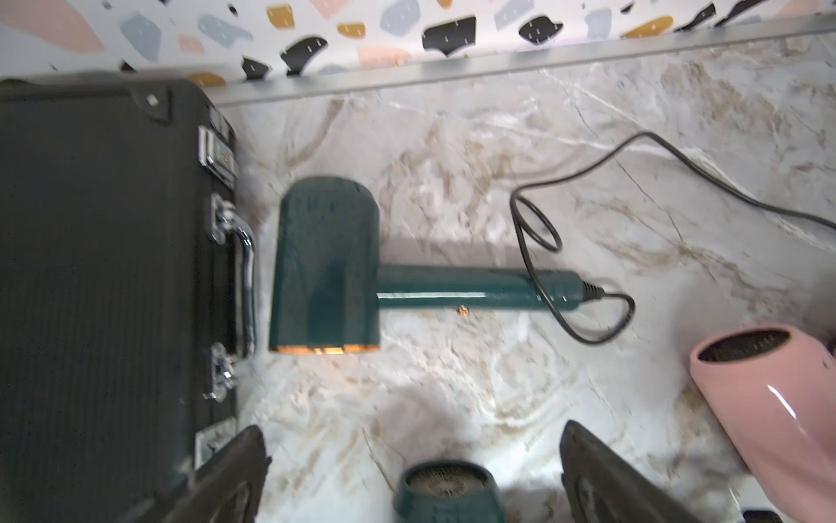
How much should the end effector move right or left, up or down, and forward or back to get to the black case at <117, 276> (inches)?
7.3 inches left; 0.1 inches up; 4.0 inches forward.
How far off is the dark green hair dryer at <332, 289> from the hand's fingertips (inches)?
4.6 inches.
